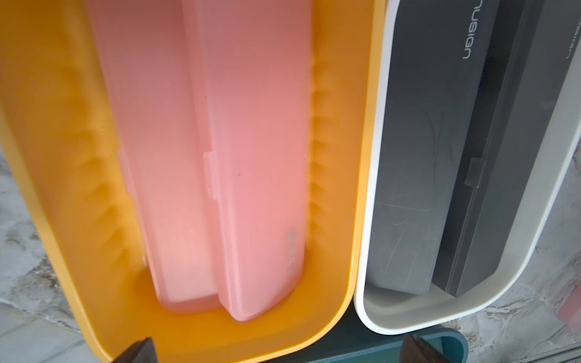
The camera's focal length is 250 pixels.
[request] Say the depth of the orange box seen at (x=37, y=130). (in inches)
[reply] ~4.5 in
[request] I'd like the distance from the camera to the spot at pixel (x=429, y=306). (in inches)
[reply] ~8.7 in
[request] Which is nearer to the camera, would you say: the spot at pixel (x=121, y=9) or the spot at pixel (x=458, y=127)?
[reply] the spot at pixel (x=121, y=9)
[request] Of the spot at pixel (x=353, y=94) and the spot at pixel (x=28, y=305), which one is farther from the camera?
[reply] the spot at pixel (x=28, y=305)
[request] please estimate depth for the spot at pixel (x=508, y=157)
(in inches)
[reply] ~7.0 in
